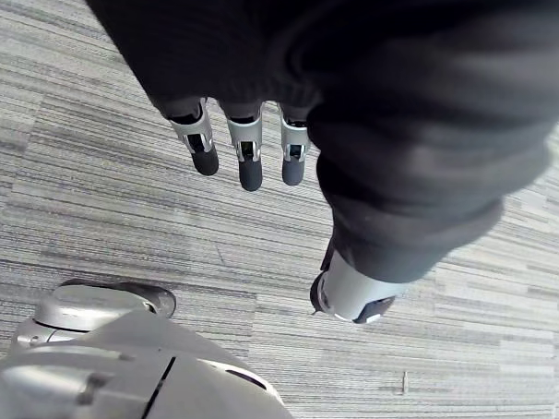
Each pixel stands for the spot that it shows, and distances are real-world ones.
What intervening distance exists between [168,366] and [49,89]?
581 millimetres

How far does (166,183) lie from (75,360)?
1.398ft

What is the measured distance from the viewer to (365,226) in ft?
0.27

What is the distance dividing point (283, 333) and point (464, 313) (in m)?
0.52

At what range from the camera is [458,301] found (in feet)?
2.41

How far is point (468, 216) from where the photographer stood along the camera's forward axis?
0.245ft

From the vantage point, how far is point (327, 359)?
23.55 inches

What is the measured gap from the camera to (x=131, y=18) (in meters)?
0.07

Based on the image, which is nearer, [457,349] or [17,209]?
[17,209]

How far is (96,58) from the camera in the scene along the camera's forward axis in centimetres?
54.1

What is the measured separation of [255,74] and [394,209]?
5.2 centimetres

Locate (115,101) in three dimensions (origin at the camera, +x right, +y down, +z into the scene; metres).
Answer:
(-0.311, -0.205, 0.540)

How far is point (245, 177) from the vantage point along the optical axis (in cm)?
21.1

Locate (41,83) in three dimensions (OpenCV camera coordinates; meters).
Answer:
(-0.426, -0.226, 0.510)

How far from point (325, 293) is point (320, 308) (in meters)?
0.05

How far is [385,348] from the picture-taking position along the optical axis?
648 millimetres

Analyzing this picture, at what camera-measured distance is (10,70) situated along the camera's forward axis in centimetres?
49.6

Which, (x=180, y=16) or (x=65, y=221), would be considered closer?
(x=180, y=16)

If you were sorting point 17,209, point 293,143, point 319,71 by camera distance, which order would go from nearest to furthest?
point 319,71
point 293,143
point 17,209

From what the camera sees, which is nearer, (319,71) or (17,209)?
(319,71)

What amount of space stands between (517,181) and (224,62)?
7.9 centimetres

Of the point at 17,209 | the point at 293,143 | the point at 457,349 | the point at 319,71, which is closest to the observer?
the point at 319,71

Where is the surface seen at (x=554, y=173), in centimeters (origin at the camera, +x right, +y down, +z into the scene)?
(95.7, -12.3, 93.9)
